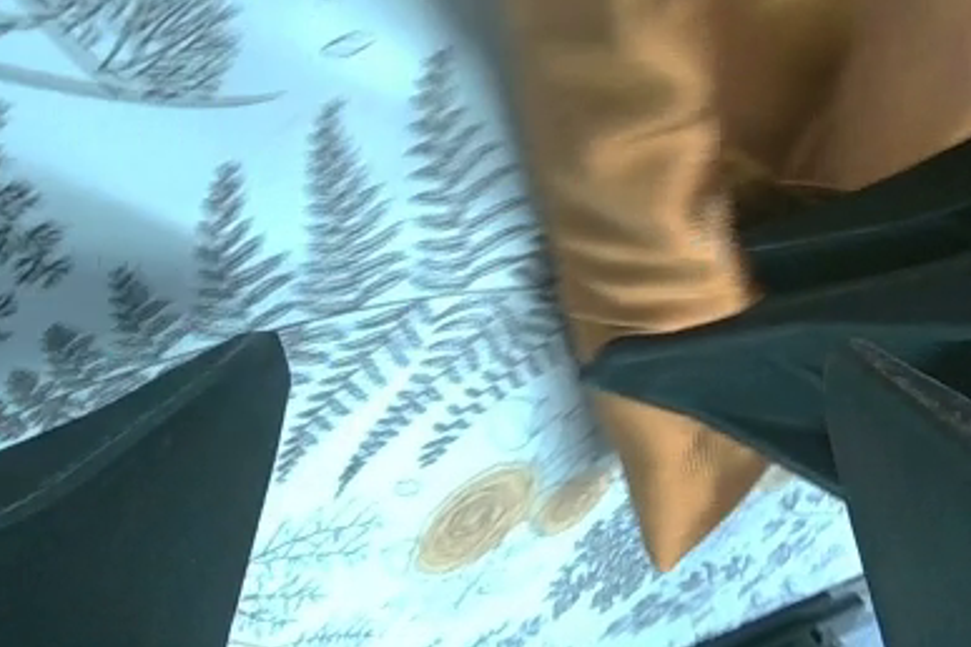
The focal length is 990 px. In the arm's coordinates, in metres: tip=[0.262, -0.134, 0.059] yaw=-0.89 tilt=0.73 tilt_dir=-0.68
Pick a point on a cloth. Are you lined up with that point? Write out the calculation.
Cloth: pixel (141, 16)
Spot straight below the gripper: (400, 224)
Gap right in the picture ≈ -0.032 m
Gap up in the picture ≈ 0.053 m
Picture right, in the arm's axes = (cos(yaw), sin(yaw)) = (cos(-0.89), sin(-0.89)) = (0.629, -0.777)
Picture up, in the arm's axes = (-sin(yaw), cos(yaw)) = (0.777, 0.629)
Move = gap right * picture right + gap up * picture up = -0.032 * (0.629, -0.777) + 0.053 * (0.777, 0.629) = (0.021, 0.058) m
Goal = tip + move = (0.262, -0.134) + (0.021, 0.058) = (0.283, -0.076) m
Length of the move = sqrt(0.021^2 + 0.058^2) = 0.062 m
Lined up (within 0.02 m)? 0.062 >= 0.02, so no
